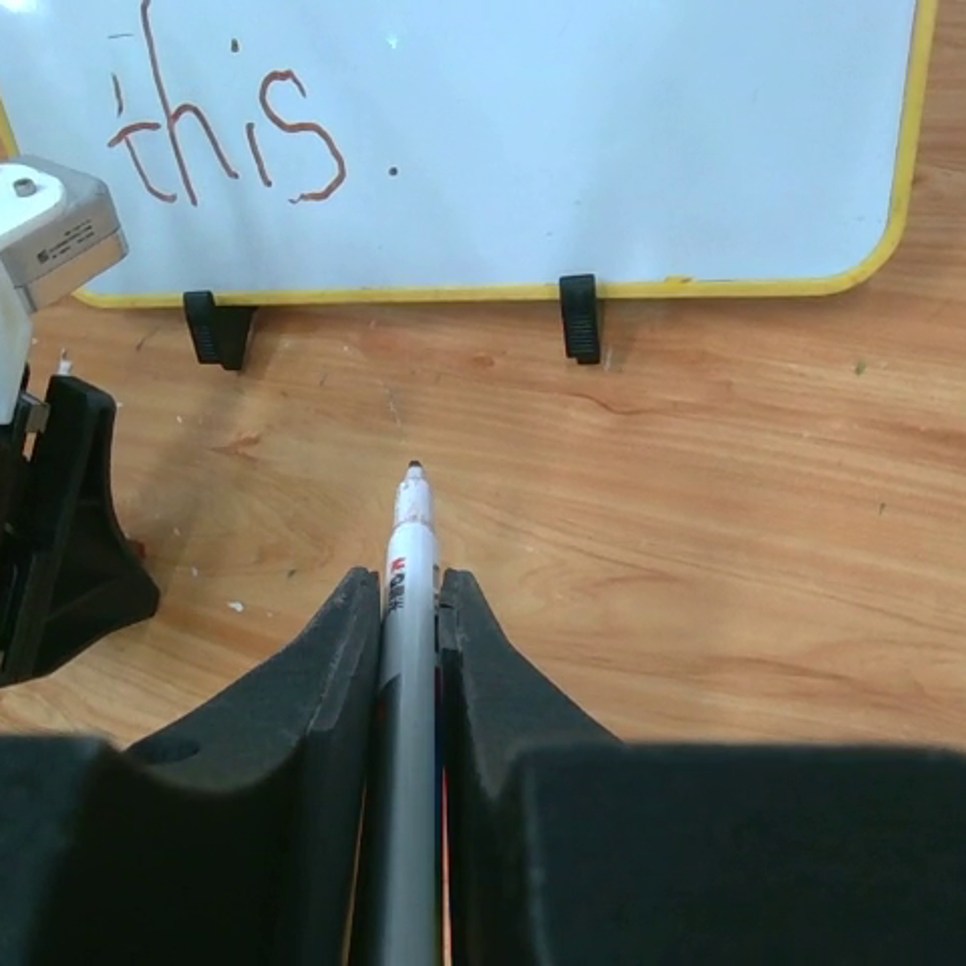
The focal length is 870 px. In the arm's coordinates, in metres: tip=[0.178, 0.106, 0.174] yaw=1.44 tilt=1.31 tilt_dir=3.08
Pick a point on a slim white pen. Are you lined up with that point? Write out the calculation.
Slim white pen: at (405, 695)
Where the gripper would land, going straight down: (560, 732)
Gap right in the picture ≈ 0.009 m (measured parallel to the ground, though from here the point appears left of the landing spot)
Gap up in the picture ≈ -0.024 m (measured parallel to the ground, though from here the point appears above the landing spot)
Picture right, in the arm's axes = (cos(yaw), sin(yaw)) = (cos(1.44), sin(1.44)) = (0.130, 0.991)
Picture up, in the arm's axes = (-sin(yaw), cos(yaw)) = (-0.991, 0.130)
Move = gap right * picture right + gap up * picture up = 0.009 * (0.130, 0.991) + (-0.024) * (-0.991, 0.130) = (0.025, 0.006) m
Goal = tip + move = (0.178, 0.106) + (0.025, 0.006) = (0.203, 0.112) m
Distance to move = sqrt(0.025^2 + 0.006^2) = 0.026 m
Lined up (within 0.02 m)? 0.026 >= 0.02, so no
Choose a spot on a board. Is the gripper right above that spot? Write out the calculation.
Board: at (371, 149)
Where the gripper would land, going straight down: (560, 732)
Gap right in the picture ≈ -0.047 m
Gap up in the picture ≈ 0.199 m
Picture right, in the arm's axes = (cos(yaw), sin(yaw)) = (cos(1.44), sin(1.44)) = (0.130, 0.991)
Picture up, in the arm's axes = (-sin(yaw), cos(yaw)) = (-0.991, 0.130)
Move = gap right * picture right + gap up * picture up = -0.047 * (0.130, 0.991) + 0.199 * (-0.991, 0.130) = (-0.203, -0.021) m
Goal = tip + move = (0.178, 0.106) + (-0.203, -0.021) = (-0.025, 0.085) m
Distance to move = sqrt((-0.203)^2 + (-0.021)^2) = 0.204 m
Lined up (within 0.02 m)? 0.204 >= 0.02, so no
